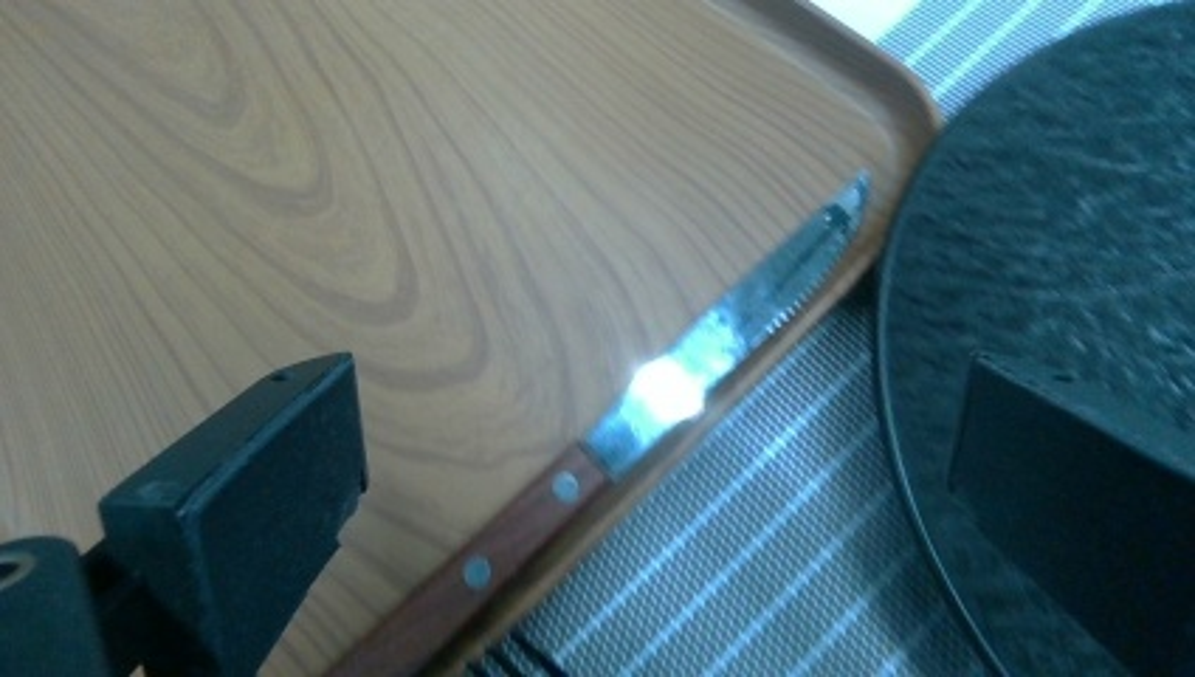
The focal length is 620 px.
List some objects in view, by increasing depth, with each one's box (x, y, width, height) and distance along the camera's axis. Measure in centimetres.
- dark round stone board: [879, 3, 316, 671], 14.8 cm
- knife with wooden handle: [330, 172, 538, 505], 15.6 cm
- brown wooden tray: [0, 0, 939, 674], 17.6 cm

